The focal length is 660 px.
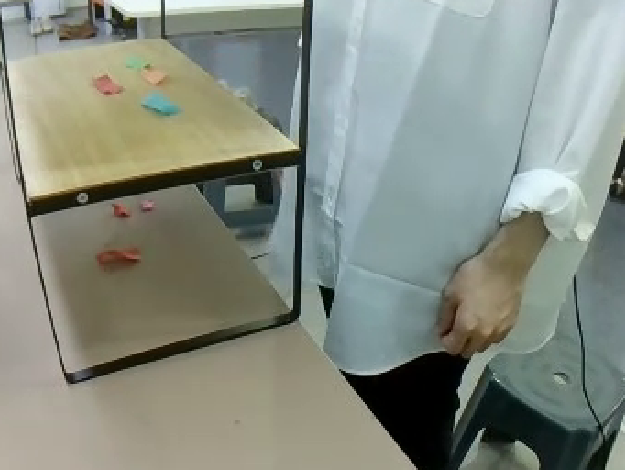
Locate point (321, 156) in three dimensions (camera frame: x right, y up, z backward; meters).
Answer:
(0.010, 0.087, -0.732)

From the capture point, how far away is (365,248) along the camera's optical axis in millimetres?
736

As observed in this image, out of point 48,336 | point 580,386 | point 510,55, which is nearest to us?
point 48,336

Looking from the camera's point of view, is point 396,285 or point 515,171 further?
point 396,285

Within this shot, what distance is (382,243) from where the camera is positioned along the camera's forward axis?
726mm

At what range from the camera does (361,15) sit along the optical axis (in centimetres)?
64.1

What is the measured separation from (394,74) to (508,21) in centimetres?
12.4

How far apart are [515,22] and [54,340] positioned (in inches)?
19.97

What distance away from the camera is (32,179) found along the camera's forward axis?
448mm

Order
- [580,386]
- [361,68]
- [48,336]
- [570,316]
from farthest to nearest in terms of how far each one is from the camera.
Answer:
[570,316], [580,386], [361,68], [48,336]

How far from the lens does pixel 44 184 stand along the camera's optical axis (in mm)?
438

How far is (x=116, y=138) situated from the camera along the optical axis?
0.514 m

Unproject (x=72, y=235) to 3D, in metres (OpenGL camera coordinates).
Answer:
(-0.263, 0.004, -0.693)

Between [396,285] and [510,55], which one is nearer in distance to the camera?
[510,55]

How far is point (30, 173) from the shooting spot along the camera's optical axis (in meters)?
0.454

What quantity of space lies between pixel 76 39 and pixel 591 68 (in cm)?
538.4

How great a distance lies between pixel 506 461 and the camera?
4.888 feet

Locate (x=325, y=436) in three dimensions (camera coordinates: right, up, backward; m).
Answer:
(0.009, -0.146, -0.466)

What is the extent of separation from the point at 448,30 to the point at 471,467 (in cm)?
115.7

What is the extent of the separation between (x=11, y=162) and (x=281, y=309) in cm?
49.7

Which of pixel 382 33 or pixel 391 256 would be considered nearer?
pixel 382 33

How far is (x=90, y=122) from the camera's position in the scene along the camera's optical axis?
0.544 m

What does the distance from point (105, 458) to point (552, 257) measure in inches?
20.06
